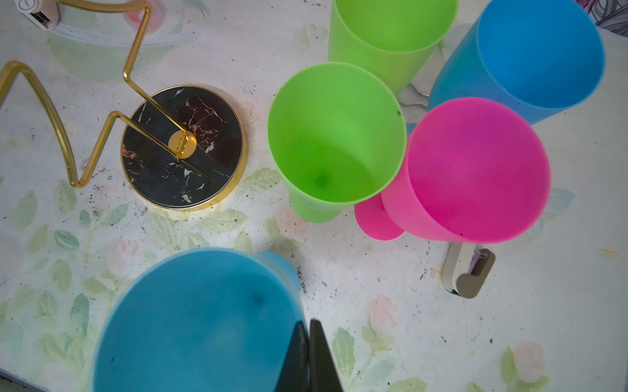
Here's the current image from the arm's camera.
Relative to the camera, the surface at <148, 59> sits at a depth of 31.6 centimeters.
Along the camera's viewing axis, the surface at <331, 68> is 13.6 centimeters out.
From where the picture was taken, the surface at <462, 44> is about 16.0 centimeters away.
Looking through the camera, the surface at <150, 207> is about 28.7 centimeters away.
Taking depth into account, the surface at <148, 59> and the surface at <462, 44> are 38.5 centimeters apart.
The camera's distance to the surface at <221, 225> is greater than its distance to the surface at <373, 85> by 14.7 centimeters.
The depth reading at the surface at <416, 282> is 27.9 centimeters.
